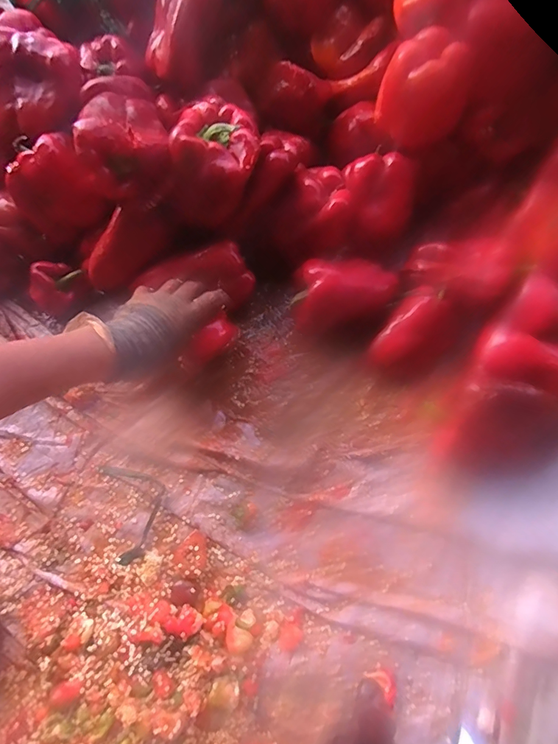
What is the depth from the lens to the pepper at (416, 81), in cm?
48.4
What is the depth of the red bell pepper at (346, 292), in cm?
50.6
